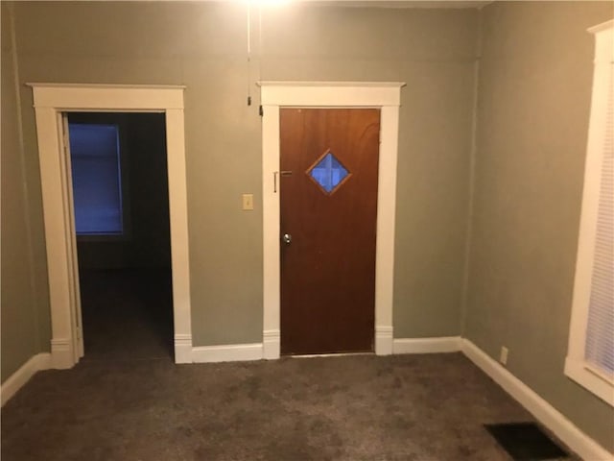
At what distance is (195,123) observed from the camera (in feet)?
11.0

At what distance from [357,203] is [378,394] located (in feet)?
4.50

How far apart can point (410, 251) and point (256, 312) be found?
1281mm

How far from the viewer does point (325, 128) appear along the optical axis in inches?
135

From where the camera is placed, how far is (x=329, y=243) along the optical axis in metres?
3.58

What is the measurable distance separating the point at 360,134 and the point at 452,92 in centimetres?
77

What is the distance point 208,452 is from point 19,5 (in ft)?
10.1

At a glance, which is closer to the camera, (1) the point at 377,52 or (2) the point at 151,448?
(2) the point at 151,448

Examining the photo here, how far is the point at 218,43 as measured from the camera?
3279mm

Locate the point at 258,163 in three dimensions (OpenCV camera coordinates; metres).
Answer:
(-0.35, -0.49, 3.42)

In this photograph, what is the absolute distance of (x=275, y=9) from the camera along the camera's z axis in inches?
129

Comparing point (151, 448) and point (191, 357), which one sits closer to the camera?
point (151, 448)

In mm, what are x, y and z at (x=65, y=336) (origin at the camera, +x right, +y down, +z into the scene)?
(-1779, 782, 3457)

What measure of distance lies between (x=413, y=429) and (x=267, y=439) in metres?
0.85

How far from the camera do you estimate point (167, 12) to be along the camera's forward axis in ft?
10.5

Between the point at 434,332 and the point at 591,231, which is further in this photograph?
the point at 434,332

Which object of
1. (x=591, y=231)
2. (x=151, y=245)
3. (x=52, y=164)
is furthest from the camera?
(x=151, y=245)

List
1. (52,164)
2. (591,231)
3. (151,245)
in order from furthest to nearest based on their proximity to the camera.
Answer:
(151,245) > (52,164) > (591,231)

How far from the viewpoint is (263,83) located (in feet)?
10.9

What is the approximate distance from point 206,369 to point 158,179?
12.4 ft

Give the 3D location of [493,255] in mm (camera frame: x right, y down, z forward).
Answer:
(1333, 182, 3350)

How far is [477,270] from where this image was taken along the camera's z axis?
141 inches

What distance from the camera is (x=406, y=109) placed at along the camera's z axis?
3494 millimetres
